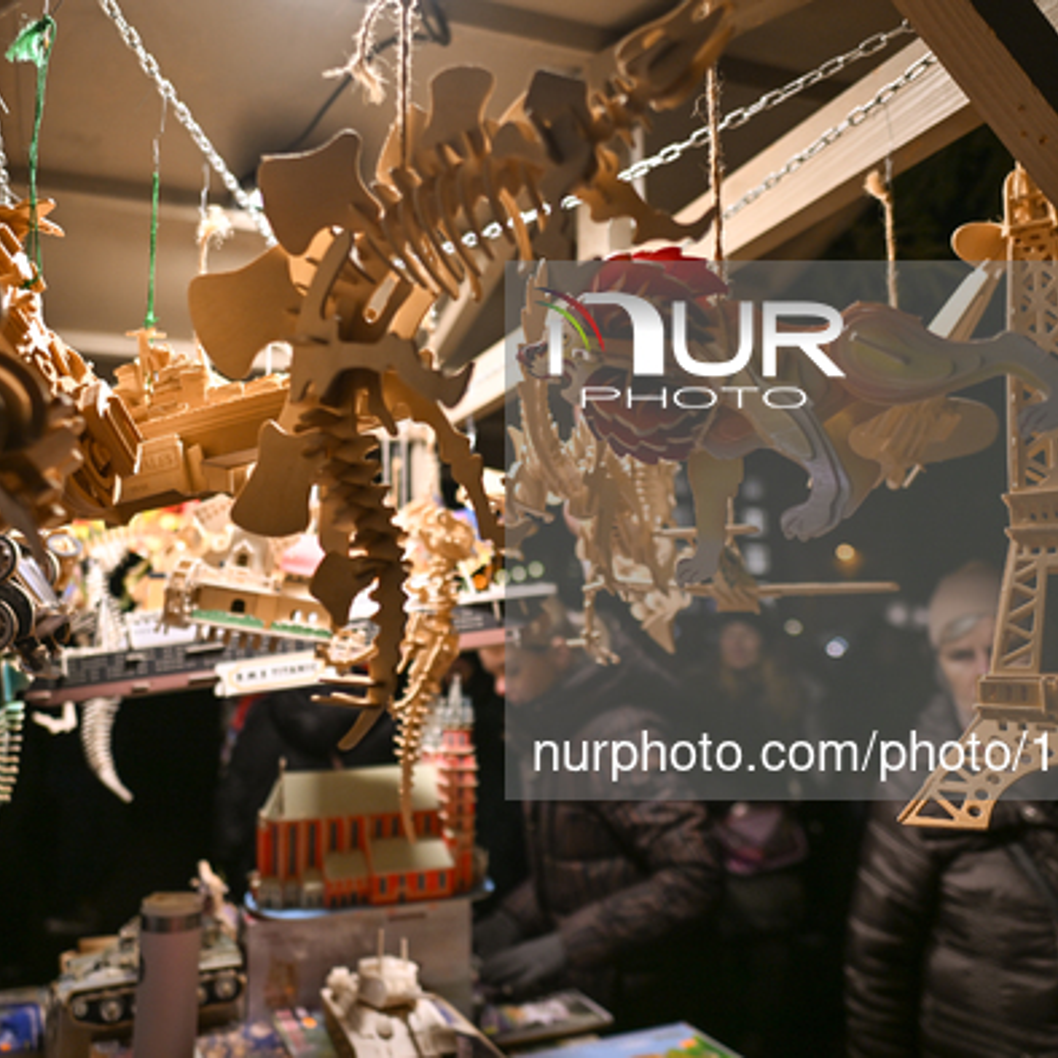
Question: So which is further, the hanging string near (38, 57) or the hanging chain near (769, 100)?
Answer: The hanging chain.

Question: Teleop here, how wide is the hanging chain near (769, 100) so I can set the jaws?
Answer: Maybe 1.6 cm.

